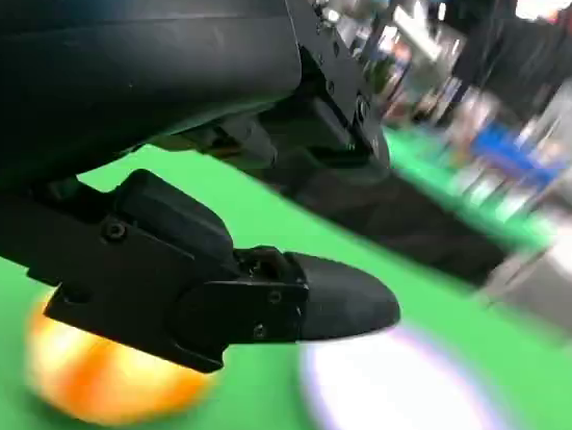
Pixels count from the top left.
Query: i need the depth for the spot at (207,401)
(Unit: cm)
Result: 26.4 centimeters.
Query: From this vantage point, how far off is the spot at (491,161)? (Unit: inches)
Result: 42.5 inches.
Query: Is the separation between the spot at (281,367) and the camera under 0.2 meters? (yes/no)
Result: No.
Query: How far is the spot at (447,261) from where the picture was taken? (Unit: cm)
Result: 108.9 centimeters.
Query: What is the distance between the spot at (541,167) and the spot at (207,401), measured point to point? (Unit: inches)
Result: 43.4 inches.
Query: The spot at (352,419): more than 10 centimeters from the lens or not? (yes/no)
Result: Yes.
